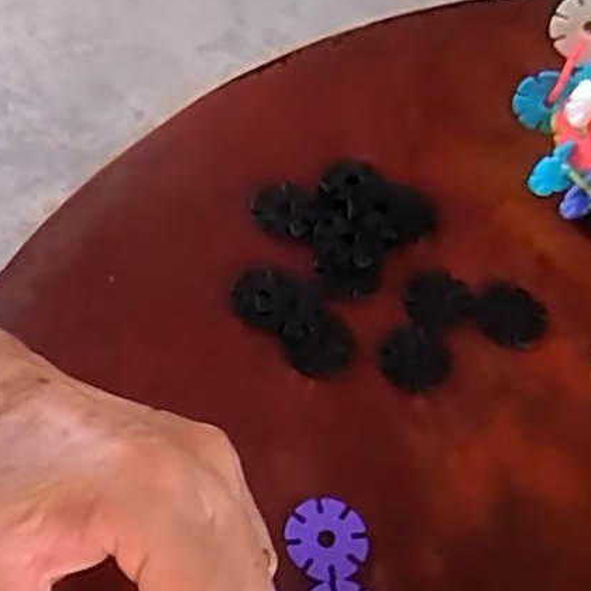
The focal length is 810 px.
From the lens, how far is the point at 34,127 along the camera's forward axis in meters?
1.095

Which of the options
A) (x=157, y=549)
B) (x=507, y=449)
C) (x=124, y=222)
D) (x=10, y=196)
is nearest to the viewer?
(x=157, y=549)

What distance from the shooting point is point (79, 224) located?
386 mm

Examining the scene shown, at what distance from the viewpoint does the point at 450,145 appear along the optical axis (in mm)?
439

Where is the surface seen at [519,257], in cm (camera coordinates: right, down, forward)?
(10.5, -1.8, 40.6)

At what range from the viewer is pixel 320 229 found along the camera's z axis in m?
0.393

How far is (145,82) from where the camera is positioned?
118.6 centimetres

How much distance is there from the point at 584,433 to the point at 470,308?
0.072 m

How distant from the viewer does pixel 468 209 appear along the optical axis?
1.355 feet

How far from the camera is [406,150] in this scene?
1.425ft

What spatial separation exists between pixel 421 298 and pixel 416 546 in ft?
0.370

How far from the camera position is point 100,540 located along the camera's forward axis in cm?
18.6

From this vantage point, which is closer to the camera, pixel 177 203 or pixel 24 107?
pixel 177 203

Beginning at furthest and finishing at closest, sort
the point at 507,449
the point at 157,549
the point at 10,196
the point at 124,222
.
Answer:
1. the point at 10,196
2. the point at 124,222
3. the point at 507,449
4. the point at 157,549

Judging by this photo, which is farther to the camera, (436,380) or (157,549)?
(436,380)

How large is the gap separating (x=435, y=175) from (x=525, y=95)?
0.055 meters

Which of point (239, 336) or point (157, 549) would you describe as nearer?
point (157, 549)

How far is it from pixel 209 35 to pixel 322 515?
42.09 inches

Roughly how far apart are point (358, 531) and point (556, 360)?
124 millimetres

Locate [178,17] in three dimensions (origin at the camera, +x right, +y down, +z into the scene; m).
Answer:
(-0.182, -0.428, 1.264)

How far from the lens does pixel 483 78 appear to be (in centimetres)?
46.7

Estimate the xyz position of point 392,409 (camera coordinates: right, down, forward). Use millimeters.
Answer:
(41, 49, 354)

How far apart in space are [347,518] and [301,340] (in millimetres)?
81
